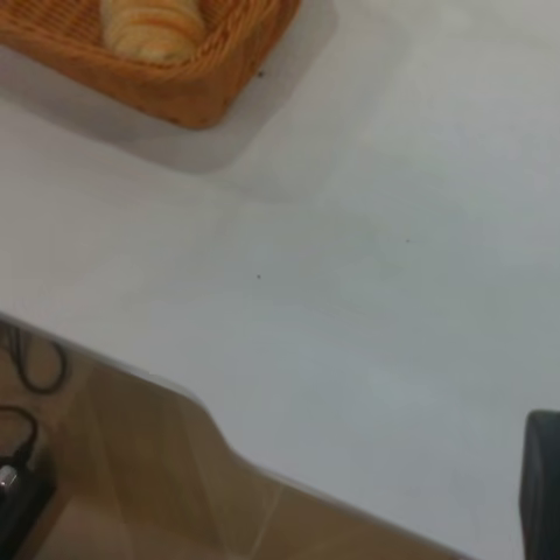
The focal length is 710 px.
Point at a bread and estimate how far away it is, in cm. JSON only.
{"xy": [159, 32], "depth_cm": 43.9}
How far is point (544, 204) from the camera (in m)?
0.506
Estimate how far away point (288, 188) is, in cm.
49.8
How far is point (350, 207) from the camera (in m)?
0.495
